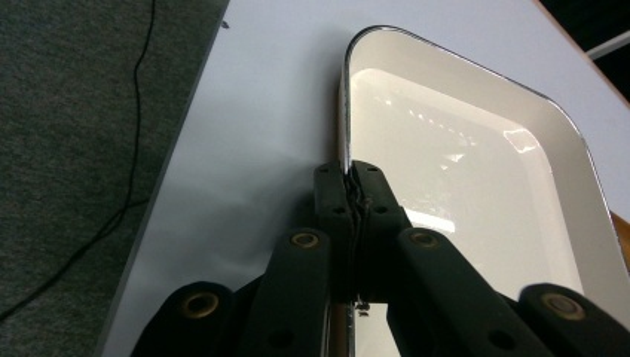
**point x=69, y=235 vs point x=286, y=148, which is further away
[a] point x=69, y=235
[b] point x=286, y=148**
a

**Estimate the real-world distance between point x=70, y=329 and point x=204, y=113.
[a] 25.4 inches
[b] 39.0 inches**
a

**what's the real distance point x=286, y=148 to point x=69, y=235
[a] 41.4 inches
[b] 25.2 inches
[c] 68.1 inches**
b

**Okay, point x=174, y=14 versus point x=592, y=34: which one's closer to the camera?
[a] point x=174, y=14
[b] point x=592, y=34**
a

